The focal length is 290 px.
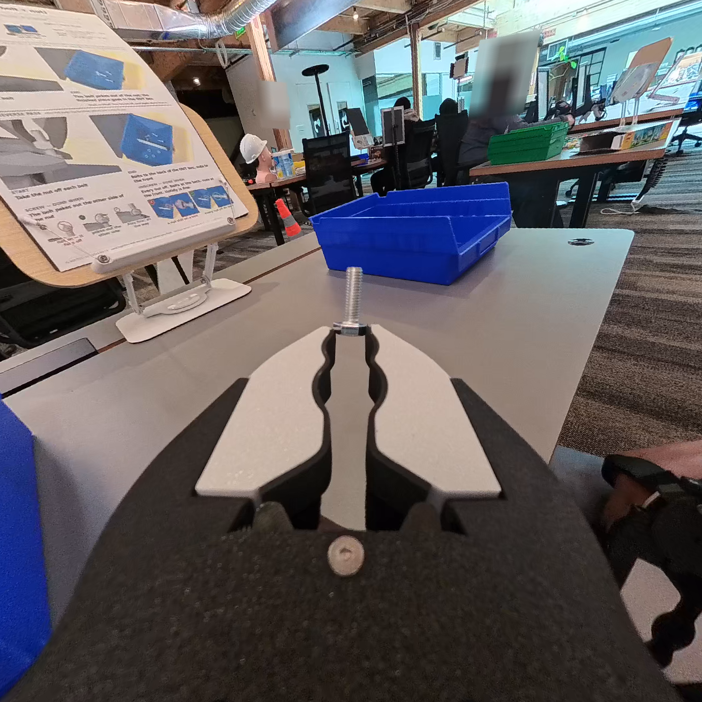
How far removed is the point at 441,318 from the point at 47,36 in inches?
27.90

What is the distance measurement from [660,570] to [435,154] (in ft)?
16.641

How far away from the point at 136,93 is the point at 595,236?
2.560 ft

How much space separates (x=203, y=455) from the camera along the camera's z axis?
70 mm

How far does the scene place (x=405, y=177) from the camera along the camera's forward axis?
3.454 meters

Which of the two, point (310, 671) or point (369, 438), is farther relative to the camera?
point (369, 438)

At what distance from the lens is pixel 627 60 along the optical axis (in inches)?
163.73

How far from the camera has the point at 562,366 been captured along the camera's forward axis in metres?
0.268

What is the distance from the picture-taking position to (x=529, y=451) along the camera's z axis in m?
0.071

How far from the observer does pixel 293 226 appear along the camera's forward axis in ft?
6.686

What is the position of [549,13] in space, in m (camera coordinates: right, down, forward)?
(3.338, -5.666, 4.948)

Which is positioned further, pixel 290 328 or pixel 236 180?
pixel 236 180

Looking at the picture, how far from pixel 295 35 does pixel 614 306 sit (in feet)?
19.620

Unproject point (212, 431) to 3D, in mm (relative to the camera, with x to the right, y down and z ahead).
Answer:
(-36, 21, 76)

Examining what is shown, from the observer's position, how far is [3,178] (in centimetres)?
35.6

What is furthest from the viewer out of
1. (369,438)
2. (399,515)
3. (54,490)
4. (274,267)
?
(274,267)

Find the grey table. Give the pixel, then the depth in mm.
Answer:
[513, 323], 337 mm

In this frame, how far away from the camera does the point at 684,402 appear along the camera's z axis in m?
1.028
